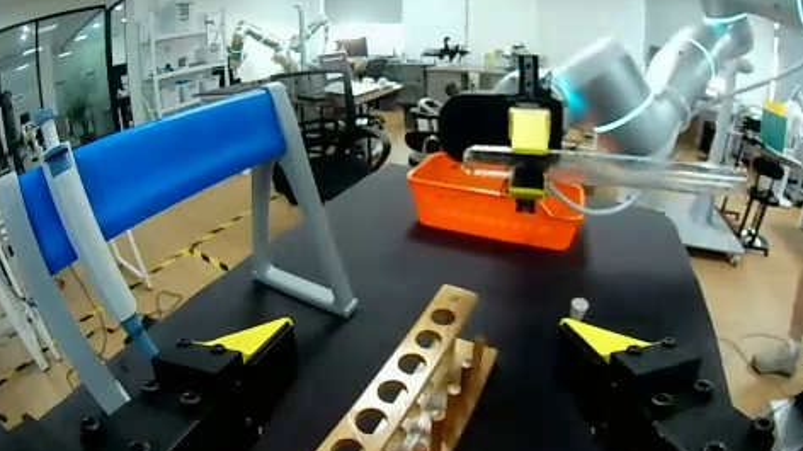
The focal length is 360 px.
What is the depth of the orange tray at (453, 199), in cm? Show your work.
Physical size ≈ 28.3 cm
Opposite edges: (409, 179), (570, 243)
Size in pixels = √((570 − 409)² + (243 − 179)²) = 173 px
Depth = focal length × physical size ÷ size in pixels = 360 × 28.3 ÷ 173 = 58.9 cm
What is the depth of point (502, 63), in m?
3.93
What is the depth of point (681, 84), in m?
0.41
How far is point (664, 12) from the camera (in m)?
3.81
